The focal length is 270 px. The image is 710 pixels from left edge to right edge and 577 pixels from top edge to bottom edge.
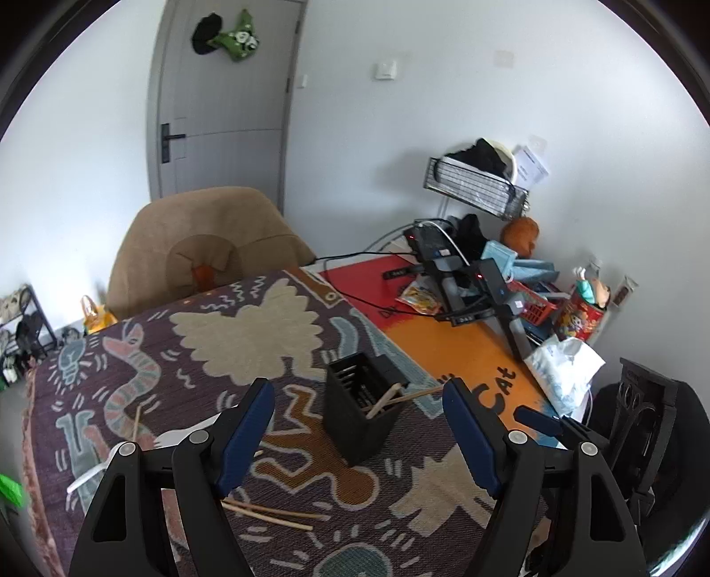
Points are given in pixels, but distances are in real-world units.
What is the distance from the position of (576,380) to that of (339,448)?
1.360ft

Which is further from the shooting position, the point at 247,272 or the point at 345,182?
the point at 345,182

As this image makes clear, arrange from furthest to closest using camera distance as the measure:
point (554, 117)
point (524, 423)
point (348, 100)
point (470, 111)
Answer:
point (348, 100)
point (470, 111)
point (554, 117)
point (524, 423)

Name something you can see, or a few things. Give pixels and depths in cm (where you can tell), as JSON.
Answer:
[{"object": "bench", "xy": [284, 337], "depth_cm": 44.4}, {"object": "black utensil holder", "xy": [360, 411]}]

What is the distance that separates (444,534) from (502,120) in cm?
91.9

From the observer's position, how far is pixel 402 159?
35.23 inches

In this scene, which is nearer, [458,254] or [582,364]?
[582,364]

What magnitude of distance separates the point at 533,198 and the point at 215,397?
838 mm

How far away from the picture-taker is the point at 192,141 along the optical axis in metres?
1.113

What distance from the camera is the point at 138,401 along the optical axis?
0.289 metres

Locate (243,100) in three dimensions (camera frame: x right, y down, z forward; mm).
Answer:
(-659, -1214, 1141)

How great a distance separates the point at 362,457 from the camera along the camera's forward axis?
0.922 feet

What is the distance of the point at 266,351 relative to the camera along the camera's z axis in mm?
415

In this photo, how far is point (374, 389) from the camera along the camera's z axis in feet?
0.899

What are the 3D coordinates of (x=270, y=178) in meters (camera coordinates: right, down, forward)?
(-0.573, -0.859, 1.588)

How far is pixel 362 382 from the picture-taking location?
0.957 feet

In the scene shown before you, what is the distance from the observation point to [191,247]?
1.934 feet

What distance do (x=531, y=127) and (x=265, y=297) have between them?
2.633 feet
